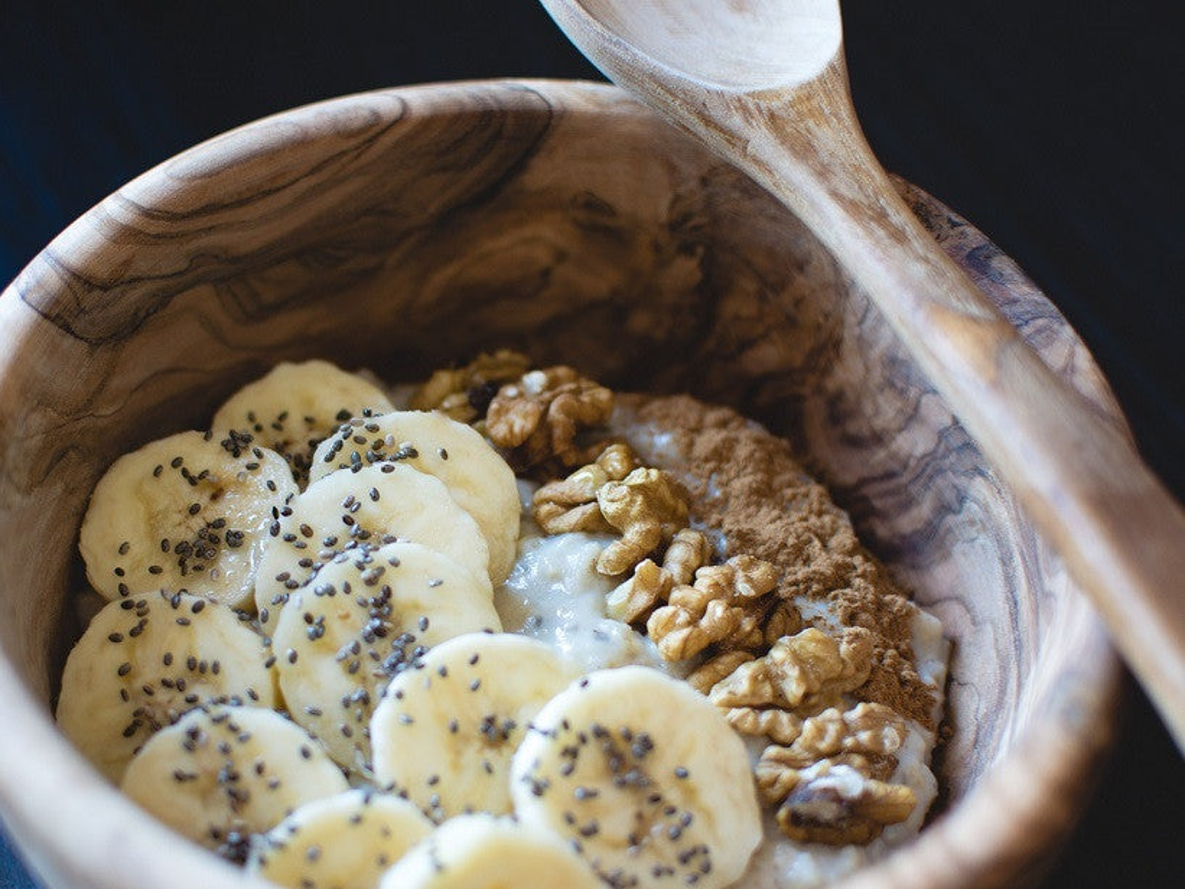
To fit around the banana slice located at (641, 787), the fingers should spread 0.031 meters.
Straight-line distance, the banana slice located at (641, 787) to the walnut piece located at (800, 673): 0.032 meters.
